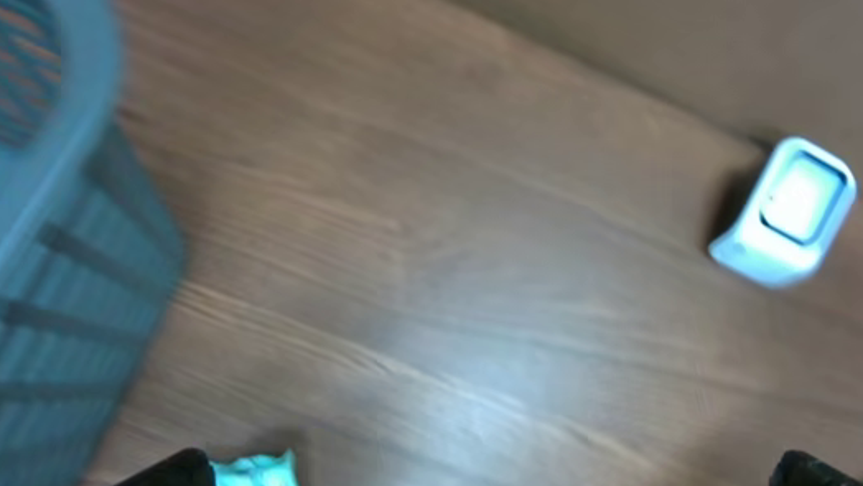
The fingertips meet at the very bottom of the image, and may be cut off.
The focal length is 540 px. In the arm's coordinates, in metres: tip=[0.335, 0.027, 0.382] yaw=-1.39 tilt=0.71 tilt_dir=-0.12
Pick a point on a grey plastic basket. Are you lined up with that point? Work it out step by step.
Grey plastic basket: pixel (66, 234)
Spot straight below the gripper: (375, 423)
Gap right in the picture ≈ -0.154 m
Gap up in the picture ≈ 0.089 m
Picture right, in the arm's axes = (cos(yaw), sin(yaw)) = (cos(-1.39), sin(-1.39)) = (0.180, -0.984)
Picture up, in the arm's axes = (-sin(yaw), cos(yaw)) = (0.984, 0.180)
Move = gap right × picture right + gap up × picture up = -0.154 × (0.180, -0.984) + 0.089 × (0.984, 0.180) = (0.060, 0.168) m
New position = tip + move = (0.335, 0.027) + (0.060, 0.168) = (0.395, 0.195) m
Length of the move = √(0.060² + 0.168²) = 0.178 m
Lined up (within 0.02 m)? 0.178 ≥ 0.02, so no
